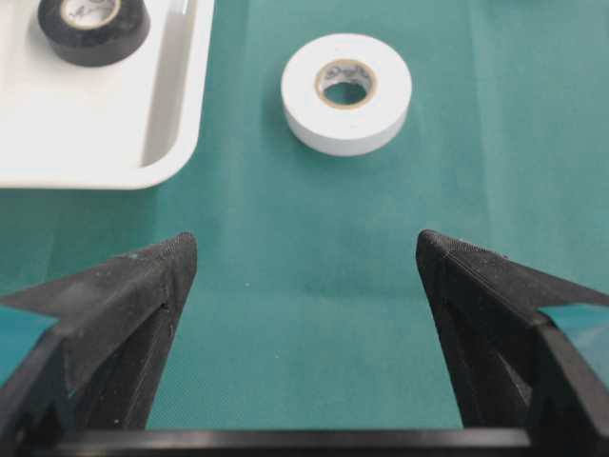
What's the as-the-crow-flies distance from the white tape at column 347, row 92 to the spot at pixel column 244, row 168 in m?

0.08 m

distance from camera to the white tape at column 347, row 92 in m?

0.37 m

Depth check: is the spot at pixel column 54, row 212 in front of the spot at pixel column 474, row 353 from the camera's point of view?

no

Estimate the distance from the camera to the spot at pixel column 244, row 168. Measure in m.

0.36 m

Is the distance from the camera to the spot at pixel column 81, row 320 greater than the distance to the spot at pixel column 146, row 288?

no

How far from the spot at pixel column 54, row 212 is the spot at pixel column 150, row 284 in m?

0.24 m

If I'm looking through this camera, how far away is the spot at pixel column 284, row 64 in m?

0.38 m

